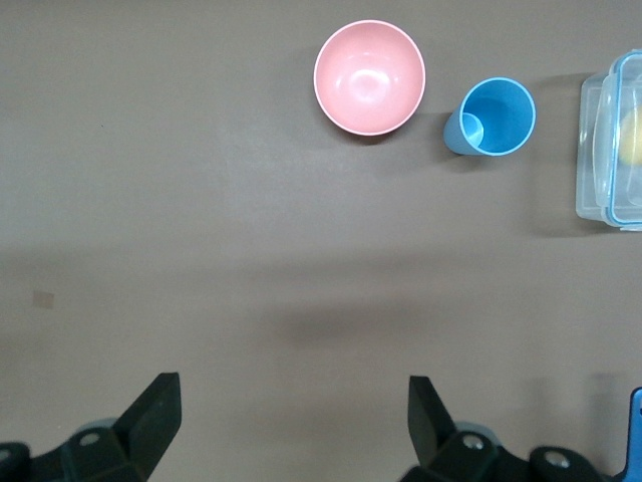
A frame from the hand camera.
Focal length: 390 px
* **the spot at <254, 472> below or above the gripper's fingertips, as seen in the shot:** below
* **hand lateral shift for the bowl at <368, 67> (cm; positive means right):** 7.2
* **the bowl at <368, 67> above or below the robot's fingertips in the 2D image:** above
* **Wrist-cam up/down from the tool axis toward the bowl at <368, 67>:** up
